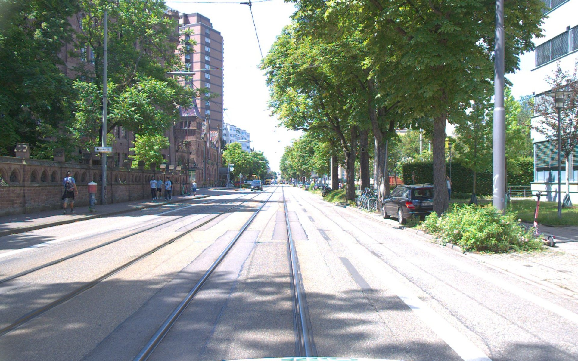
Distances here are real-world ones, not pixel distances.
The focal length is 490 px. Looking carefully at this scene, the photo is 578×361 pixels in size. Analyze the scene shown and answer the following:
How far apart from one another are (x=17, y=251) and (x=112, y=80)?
91.0 ft

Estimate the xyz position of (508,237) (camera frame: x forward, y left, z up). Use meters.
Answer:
(11.22, -4.94, -1.33)

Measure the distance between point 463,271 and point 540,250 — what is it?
354 centimetres

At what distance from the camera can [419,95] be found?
52.4ft

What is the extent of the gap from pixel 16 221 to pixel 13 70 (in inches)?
332

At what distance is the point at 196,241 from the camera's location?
1212 centimetres

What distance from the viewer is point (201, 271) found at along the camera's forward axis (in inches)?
322

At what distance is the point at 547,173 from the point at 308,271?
94.0ft

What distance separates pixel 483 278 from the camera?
7.90 m

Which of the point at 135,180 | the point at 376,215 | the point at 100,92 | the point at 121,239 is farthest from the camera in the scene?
the point at 135,180

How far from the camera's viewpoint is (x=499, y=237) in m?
11.3

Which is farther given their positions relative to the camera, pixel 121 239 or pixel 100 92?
pixel 100 92

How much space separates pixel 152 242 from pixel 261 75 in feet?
70.2

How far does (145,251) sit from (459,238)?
298 inches

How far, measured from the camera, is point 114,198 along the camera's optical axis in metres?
31.0

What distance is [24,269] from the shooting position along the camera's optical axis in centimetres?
854

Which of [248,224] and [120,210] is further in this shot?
[120,210]

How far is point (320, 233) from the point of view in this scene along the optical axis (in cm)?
1400

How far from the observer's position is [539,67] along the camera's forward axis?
32.4 metres

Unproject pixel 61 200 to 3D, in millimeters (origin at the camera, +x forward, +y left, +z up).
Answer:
(23831, 11385, -1078)

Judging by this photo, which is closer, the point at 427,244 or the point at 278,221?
the point at 427,244

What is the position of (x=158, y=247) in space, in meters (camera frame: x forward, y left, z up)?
(11.22, 3.13, -1.55)

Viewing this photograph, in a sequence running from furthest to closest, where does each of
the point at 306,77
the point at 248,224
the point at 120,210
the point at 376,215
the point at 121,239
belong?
the point at 306,77 > the point at 120,210 > the point at 376,215 > the point at 248,224 > the point at 121,239
